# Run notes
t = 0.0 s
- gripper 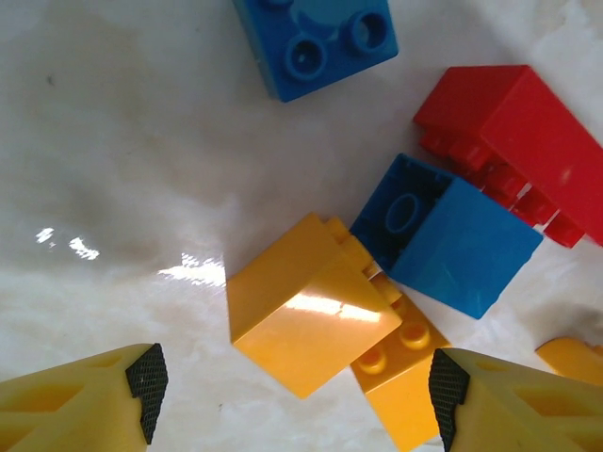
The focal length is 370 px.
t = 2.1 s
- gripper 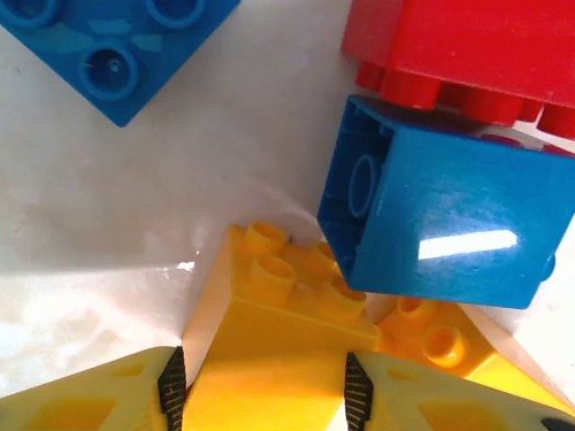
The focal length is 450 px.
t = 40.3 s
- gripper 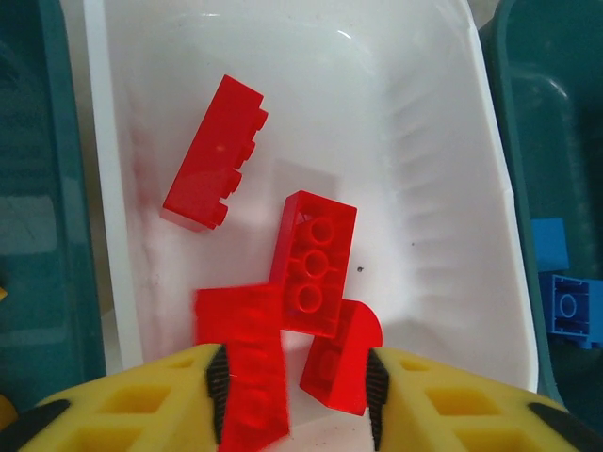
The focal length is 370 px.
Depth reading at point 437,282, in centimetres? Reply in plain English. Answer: Point 437,282 appears at a camera distance of 20.1 cm.
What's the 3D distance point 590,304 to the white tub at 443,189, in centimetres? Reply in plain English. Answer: From point 590,304 to the white tub at 443,189 it is 12.6 cm.
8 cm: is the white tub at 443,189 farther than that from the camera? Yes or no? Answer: yes
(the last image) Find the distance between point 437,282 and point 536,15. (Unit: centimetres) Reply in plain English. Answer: The actual distance between point 437,282 and point 536,15 is close to 16.5 cm.
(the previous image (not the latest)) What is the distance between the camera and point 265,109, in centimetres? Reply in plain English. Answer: Relative to the camera, point 265,109 sits at a depth of 10.0 cm.
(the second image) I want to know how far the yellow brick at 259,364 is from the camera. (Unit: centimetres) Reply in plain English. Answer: Seen from the camera, the yellow brick at 259,364 lies at a depth of 9.0 cm.
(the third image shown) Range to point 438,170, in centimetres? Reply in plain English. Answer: Point 438,170 is at a depth of 19.4 cm.
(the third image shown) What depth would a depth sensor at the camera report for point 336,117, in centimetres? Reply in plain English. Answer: The range from the camera to point 336,117 is 21.1 cm.
